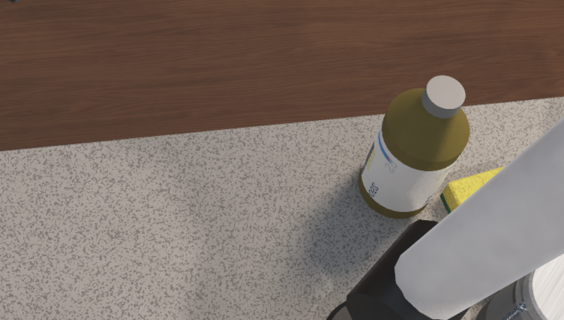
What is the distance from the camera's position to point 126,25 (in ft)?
5.80

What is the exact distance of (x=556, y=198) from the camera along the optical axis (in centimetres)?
33.0

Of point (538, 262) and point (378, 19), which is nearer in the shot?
point (538, 262)

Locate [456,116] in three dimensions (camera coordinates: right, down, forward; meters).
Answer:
(0.134, -0.034, 0.619)

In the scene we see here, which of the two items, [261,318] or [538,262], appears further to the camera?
[261,318]

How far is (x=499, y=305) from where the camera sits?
2.040ft

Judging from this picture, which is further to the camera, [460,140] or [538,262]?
[460,140]

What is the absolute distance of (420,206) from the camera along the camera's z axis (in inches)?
27.73

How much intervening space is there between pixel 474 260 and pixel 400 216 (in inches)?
12.36

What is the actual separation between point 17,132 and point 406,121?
1163 mm

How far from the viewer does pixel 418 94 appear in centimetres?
62.8

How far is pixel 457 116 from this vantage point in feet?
2.03

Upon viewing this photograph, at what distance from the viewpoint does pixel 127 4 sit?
179.6cm

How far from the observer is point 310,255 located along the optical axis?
69.1cm

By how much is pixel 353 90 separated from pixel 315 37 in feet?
0.52

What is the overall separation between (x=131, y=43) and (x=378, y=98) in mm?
547

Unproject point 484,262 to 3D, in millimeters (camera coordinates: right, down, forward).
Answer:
(100, 50, 396)
